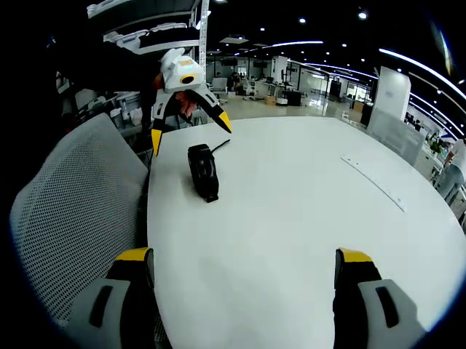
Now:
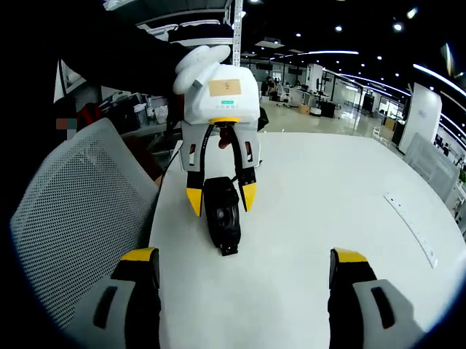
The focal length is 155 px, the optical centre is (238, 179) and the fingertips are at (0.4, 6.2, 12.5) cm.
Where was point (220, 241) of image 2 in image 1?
[203, 190]
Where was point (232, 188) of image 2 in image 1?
[209, 150]
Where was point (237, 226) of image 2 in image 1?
[216, 177]
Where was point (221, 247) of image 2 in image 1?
[205, 195]
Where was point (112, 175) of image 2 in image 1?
[106, 166]
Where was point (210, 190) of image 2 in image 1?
[194, 155]
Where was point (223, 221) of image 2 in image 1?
[205, 168]
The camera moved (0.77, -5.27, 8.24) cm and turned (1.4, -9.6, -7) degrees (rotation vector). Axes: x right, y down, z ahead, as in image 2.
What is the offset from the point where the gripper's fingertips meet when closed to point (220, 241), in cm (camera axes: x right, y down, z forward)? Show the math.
Same point in image 1: (203, 190)
Lens distortion: too large to triangulate
Depth by eye ≈ 20.2 cm
Right of the camera ≈ -2.5 cm
Down from the camera ≈ 8.7 cm
Offset = (right, down, depth) − fingertips = (-2.5, 8.7, 20.2) − (0.4, 6.2, 12.5) = (-2.9, 2.5, 7.7) cm
Would closing now pinch that exact spot? no
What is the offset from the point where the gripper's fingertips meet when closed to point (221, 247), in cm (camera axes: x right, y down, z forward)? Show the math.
Same point in image 1: (205, 195)
Lens distortion: too large to triangulate
Depth by eye ≈ 20.6 cm
Right of the camera ≈ -2.4 cm
Down from the camera ≈ 9.8 cm
Offset = (right, down, depth) − fingertips = (-2.4, 9.8, 20.6) − (0.4, 6.2, 12.5) = (-2.8, 3.6, 8.1) cm
Would closing now pinch that exact spot? no
